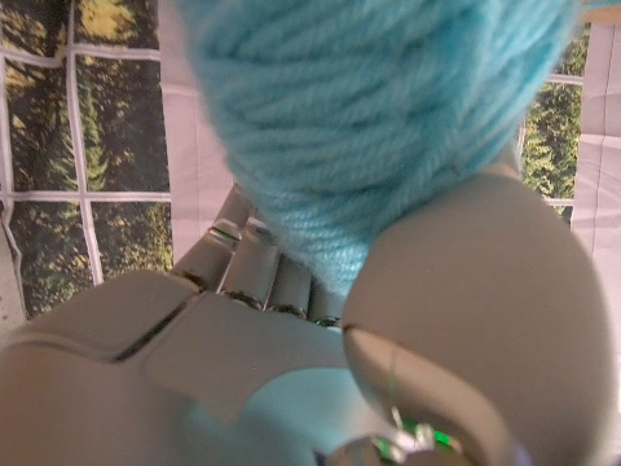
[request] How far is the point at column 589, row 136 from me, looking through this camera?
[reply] Estimated at 50.6 centimeters.
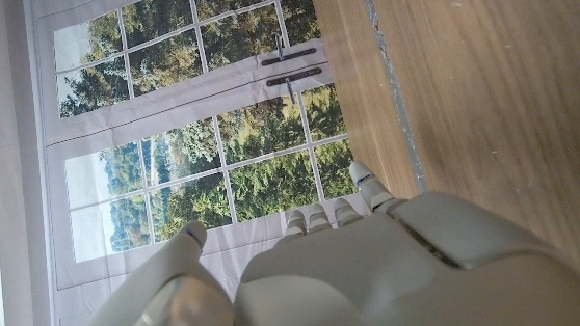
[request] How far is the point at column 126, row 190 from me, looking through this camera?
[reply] Estimated at 52.9 centimeters.
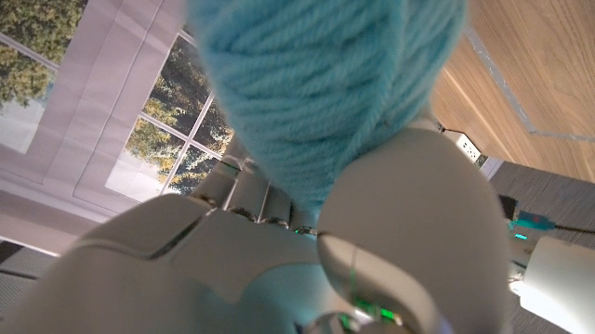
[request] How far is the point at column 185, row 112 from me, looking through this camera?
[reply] Estimated at 52.0 centimeters.
